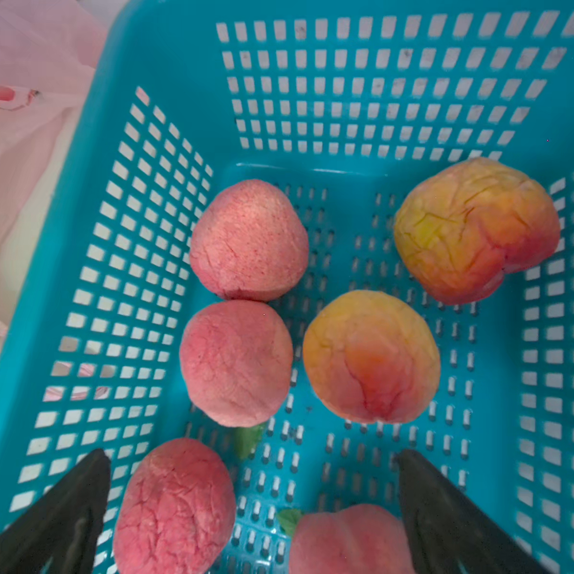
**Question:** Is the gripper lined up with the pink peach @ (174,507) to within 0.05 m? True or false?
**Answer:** false

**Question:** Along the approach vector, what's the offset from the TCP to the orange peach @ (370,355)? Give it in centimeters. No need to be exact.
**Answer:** roughly 5 cm

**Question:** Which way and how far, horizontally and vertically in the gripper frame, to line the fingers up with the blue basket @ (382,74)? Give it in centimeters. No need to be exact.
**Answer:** right by 7 cm, then up by 11 cm

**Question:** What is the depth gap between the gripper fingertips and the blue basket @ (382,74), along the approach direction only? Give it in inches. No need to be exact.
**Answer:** roughly 6 in

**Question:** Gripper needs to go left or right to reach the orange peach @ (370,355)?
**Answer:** right

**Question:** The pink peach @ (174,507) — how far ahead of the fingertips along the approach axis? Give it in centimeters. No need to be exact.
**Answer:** roughly 3 cm

